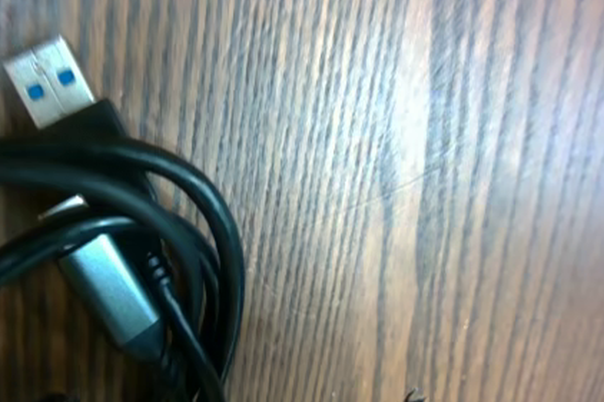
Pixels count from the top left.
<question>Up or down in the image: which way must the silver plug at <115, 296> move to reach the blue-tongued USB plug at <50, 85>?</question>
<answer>up</answer>
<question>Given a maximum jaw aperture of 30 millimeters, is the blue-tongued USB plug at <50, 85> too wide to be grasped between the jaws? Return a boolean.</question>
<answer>false</answer>
